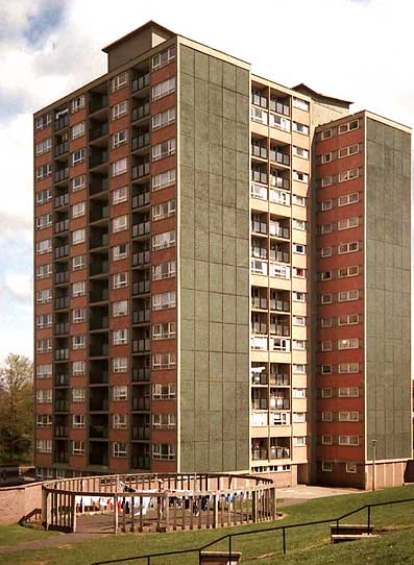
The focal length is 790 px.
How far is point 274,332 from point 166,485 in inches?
966

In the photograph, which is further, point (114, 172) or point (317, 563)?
point (114, 172)

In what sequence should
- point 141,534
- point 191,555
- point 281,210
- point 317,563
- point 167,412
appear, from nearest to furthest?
point 317,563 < point 191,555 < point 141,534 < point 167,412 < point 281,210

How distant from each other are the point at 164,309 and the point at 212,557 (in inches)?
1593

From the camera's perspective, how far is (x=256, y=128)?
77638 mm

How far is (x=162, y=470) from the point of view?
66.4 metres

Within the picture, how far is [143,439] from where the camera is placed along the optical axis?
229 ft

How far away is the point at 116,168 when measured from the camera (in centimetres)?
7675

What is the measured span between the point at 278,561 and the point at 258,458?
1901 inches

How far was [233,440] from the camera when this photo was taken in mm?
70096

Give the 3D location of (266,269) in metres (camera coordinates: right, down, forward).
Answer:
(5.79, -1.27, 77.00)

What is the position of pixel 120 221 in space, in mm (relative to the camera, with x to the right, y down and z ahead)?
(-8247, -5814, 75572)

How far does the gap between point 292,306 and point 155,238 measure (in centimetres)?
1724

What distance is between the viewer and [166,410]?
67.5m

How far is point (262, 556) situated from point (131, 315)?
43.6 metres

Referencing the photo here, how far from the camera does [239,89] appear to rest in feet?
244

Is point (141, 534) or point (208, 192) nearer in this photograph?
point (141, 534)

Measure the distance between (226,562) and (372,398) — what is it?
52142 millimetres

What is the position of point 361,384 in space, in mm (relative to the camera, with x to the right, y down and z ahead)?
(15453, 10179, 78862)

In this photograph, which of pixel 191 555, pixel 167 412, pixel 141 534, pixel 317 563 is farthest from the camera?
pixel 167 412

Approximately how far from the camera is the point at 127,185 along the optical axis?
75.0 meters

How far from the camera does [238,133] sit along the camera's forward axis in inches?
2915

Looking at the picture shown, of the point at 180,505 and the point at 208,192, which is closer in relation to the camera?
the point at 180,505
